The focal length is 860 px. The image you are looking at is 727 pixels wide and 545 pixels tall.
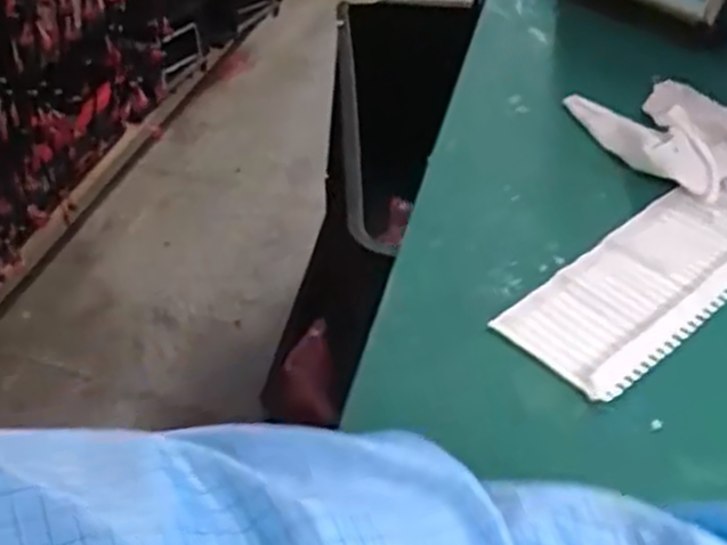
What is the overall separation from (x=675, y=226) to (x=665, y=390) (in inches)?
6.57

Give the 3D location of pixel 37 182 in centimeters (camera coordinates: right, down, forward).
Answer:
(-53.6, -14.7, 135.0)

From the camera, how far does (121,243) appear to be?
1.72 metres

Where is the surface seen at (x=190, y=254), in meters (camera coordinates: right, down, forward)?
(-0.362, -0.037, 1.758)

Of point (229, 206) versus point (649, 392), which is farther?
point (229, 206)

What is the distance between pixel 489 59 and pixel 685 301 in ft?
1.16

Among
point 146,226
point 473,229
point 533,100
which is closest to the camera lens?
point 473,229

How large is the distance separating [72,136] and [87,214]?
33.5 centimetres

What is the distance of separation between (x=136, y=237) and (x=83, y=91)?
0.43m

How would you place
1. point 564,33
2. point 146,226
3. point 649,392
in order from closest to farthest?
point 649,392, point 564,33, point 146,226

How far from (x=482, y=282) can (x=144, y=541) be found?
16.98 inches

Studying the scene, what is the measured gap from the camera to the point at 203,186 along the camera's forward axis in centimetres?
184.1

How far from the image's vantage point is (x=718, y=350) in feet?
1.75

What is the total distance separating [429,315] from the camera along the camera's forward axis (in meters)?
0.54

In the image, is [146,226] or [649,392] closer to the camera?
[649,392]

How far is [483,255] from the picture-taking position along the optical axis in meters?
0.59

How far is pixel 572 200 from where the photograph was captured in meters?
0.64

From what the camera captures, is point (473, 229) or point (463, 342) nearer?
point (463, 342)

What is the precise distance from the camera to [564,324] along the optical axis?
55.0 centimetres

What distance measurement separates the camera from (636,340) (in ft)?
1.72

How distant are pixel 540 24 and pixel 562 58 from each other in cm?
5.2

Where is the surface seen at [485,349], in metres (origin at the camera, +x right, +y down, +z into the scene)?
(0.071, 0.045, 0.530)

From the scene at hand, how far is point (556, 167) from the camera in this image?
67.9 centimetres
